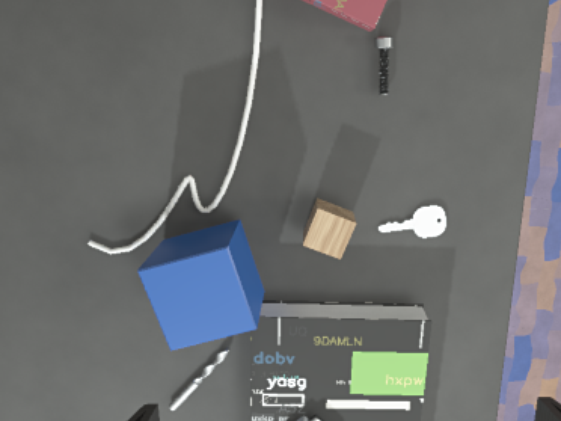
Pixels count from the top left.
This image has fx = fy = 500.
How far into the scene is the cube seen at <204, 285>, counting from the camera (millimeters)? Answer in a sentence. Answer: The distance from the camera to the cube seen at <204, 285> is 334 millimetres.
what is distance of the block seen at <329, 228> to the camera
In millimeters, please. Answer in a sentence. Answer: From where the picture was taken, the block seen at <329, 228> is about 353 millimetres away.
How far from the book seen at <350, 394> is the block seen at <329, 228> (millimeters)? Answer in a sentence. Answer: The distance separating the block seen at <329, 228> and the book seen at <350, 394> is roughly 142 millimetres.
